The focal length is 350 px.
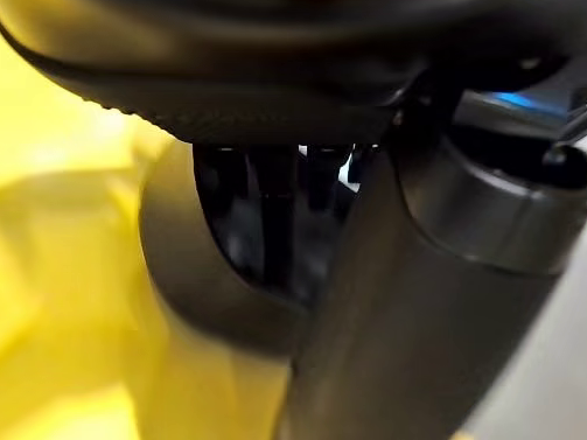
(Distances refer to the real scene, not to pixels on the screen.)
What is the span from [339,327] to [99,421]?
7.0 cm

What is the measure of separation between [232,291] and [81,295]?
1.78 inches

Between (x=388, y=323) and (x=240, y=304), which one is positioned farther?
(x=240, y=304)

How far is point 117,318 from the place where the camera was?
0.112 metres

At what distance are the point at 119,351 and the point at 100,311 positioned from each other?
1.4cm

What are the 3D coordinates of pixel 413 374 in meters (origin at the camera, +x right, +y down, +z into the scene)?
(0.022, 0.028, 0.064)

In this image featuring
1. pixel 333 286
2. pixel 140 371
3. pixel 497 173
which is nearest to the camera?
pixel 497 173

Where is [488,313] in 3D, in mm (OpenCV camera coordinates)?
(31, 15, 56)

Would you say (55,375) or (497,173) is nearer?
(497,173)

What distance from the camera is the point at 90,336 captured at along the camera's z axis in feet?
0.344

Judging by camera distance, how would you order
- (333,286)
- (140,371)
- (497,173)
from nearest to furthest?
(497,173)
(333,286)
(140,371)

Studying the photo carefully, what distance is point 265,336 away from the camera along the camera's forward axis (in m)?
0.125

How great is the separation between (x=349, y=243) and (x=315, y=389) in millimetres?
36

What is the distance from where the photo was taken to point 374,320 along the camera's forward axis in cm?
6.4

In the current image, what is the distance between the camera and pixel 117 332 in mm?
109

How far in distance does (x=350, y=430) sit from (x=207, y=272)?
0.067 metres

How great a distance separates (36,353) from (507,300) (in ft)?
0.364

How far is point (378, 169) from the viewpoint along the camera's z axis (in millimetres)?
62

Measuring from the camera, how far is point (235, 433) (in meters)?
0.109

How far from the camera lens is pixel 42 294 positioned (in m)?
0.104

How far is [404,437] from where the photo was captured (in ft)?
0.237

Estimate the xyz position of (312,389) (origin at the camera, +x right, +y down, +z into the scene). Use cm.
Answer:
(0.4, 3.9, 8.2)

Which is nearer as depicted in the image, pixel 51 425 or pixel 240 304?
pixel 51 425
